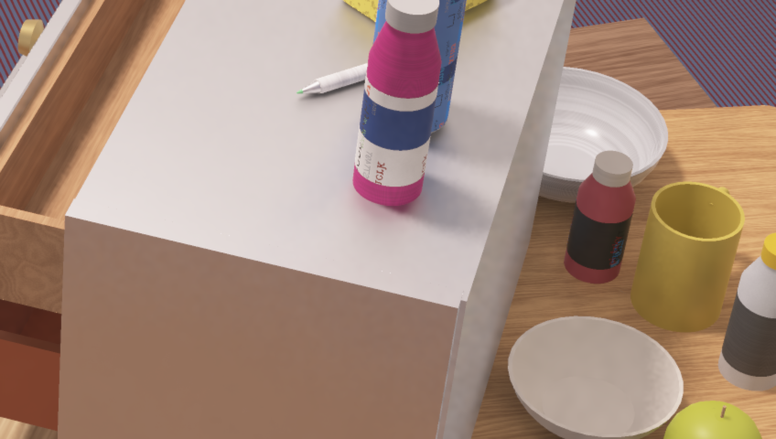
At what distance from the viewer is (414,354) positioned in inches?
55.29

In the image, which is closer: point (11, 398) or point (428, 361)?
point (428, 361)

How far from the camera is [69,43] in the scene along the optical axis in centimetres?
159.4

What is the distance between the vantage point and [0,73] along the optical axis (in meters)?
3.600

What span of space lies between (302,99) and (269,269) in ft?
0.543

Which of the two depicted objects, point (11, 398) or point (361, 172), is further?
point (11, 398)

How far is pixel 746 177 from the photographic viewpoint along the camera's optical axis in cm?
204.6

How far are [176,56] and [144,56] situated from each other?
170 mm

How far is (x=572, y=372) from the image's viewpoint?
5.965 feet

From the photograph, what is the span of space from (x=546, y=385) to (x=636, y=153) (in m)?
0.297

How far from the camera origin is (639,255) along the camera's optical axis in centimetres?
188.4

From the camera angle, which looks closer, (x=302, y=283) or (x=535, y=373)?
(x=302, y=283)

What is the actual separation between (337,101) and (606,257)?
0.442 meters

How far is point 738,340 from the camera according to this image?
5.949 feet

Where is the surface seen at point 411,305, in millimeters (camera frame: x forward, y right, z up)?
(1382, 14, -49)

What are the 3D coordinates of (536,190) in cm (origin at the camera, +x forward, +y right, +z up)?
(186.9, 11.6, 2.3)

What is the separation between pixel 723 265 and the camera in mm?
1845
